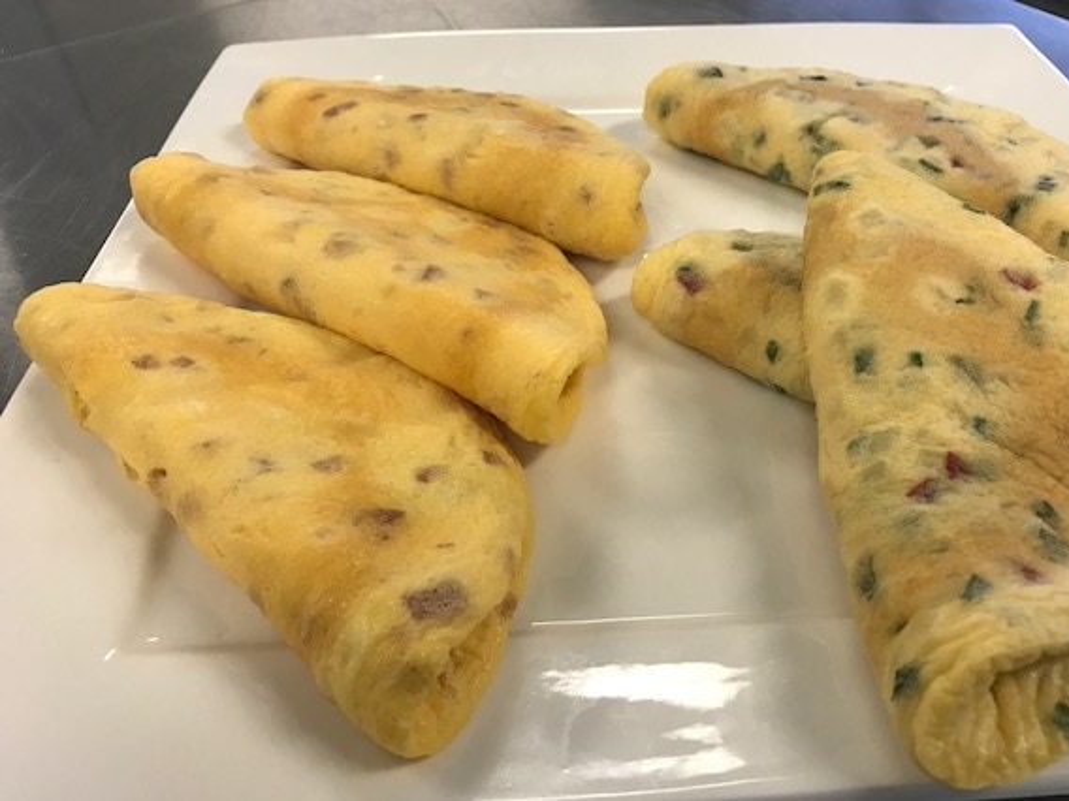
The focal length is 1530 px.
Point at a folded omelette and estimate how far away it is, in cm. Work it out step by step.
Location: (311, 487)
Edge pixels: (59, 284), (499, 653)
Size in the image = sqrt((499 - 59)^2 + (653 - 284)^2) = 574 px
Physical size ≈ 12.2 cm
Distance = focal length * physical size / size in the image = 1530 * 12.2 / 574 = 32.5 cm
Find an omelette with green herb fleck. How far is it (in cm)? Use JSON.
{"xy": [994, 474], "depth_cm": 30.4}
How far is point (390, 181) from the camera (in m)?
0.426
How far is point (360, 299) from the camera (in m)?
0.365
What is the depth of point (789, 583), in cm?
32.8
